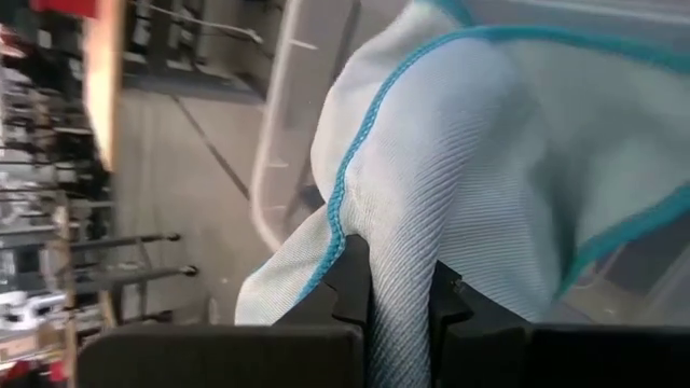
- What's the additional depth of the spot at <256, 82> compared with the spot at <403, 303>?
[A] 213 centimetres [B] 442 centimetres
- A
- Could you estimate how far the spot at <199, 315> is from the camera?
[A] 322 centimetres [B] 655 centimetres [C] 159 centimetres
- A
- What distance is the spot at <168, 259> from the camera at?
[A] 202 centimetres [B] 377 centimetres
- B
- Which is further into the scene, the spot at <325, 94> or the spot at <54, 312>?
[A] the spot at <325, 94> [B] the spot at <54, 312>
- B
- I'd like the distance from the camera to the spot at <97, 181>.
[A] 591 centimetres [B] 1217 centimetres [C] 848 centimetres [D] 1747 centimetres
- A
- I want to know how far the spot at <403, 303> is from the spot at <325, 94>.
[A] 7 centimetres [B] 12 centimetres [C] 21 centimetres
- C
- Estimate the true distance between the spot at <199, 315> and the spot at <168, 259>.
[A] 90 centimetres [B] 45 centimetres
- A
